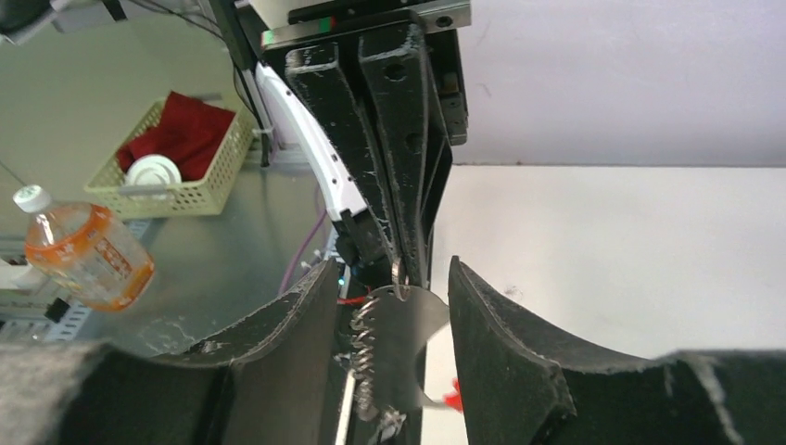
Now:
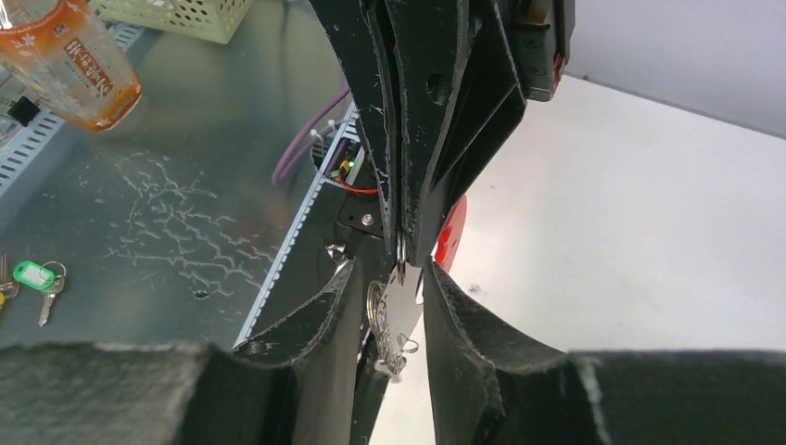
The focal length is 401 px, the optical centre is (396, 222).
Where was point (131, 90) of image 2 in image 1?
[146, 269]
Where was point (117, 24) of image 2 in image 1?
[130, 222]
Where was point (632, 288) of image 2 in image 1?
[615, 321]
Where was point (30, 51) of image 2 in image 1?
[69, 256]
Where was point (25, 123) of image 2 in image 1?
[57, 320]
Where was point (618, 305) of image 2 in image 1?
[608, 339]
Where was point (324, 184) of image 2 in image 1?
hidden
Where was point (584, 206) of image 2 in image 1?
[548, 263]
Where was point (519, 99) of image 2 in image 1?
moved
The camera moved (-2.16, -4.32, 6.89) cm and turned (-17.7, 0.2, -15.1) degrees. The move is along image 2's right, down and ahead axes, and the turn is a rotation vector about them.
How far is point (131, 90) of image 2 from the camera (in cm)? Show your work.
Match in image 1: (146, 269)
Lens distortion: small
Without the rotation = (146, 269) rotated by (17.7, -0.2, 15.1) degrees = (148, 75)
Disparity in x = 148 - 131 = 17 px
Pixels from centre = 148 - 396 = -248 px
Depth = (focal length × move right - pixels from centre × move ahead) / disparity = (401 × (-2.16) - (-248) × 6.89) / 17 = (-866.16 - (-1708.72)) / 17 = 842.56 / 17 = 49.6 cm
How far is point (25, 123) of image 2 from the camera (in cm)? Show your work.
Match in image 1: (57, 320)
Lens distortion: small
Without the rotation = (57, 320) rotated by (17.7, -0.2, 15.1) degrees = (55, 103)
Disparity in x = 55 - 25 = 30 px
Pixels from centre = 55 - 396 = -341 px
Depth = (focal length × move right - pixels from centre × move ahead) / disparity = (401 × (-2.16) - (-341) × 6.89) / 30 = (-866.16 - (-2349.49)) / 30 = 1483.33 / 30 = 49.4 cm
